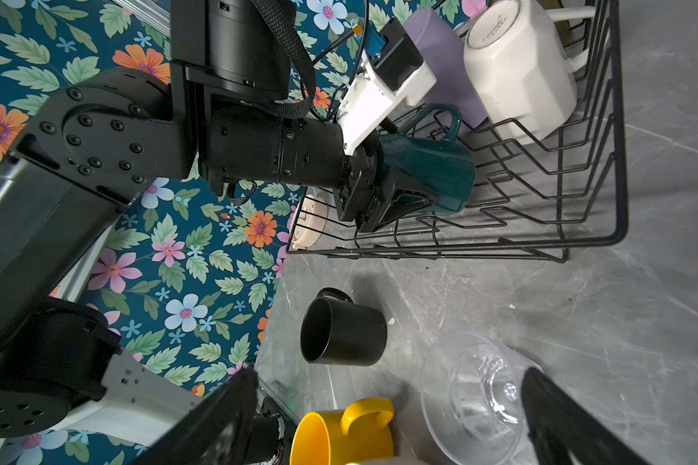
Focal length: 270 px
For the fingers to point straight at the glossy yellow mug near (337,437), how much horizontal and vertical travel is needed in millimeters?
left 48, then down 217
How far left or right should I steer the arm to line up with the black mug near (342,337) in millimeters?
left 52
Lateral offset direction of the dish rack near (548,203) relative to the TCP: left or right?
right
For this image, determine the depth of the black mug near (342,337). Give it in millimeters. Number only.
341
